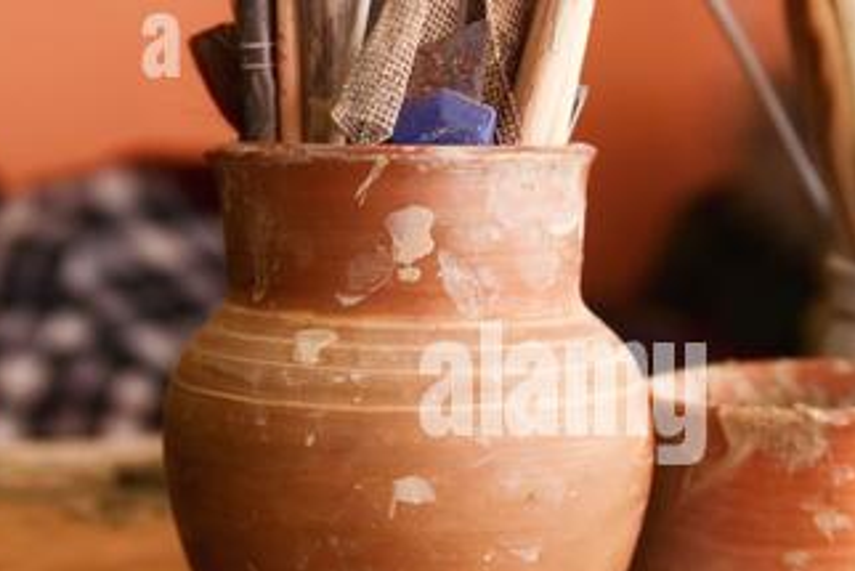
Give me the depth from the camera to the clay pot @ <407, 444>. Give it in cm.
Approximately 68.8 centimetres
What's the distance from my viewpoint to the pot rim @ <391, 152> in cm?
Approximately 69.2 centimetres
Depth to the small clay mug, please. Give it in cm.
Approximately 74.9 centimetres
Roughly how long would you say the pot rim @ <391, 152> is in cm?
Approximately 10.6 centimetres
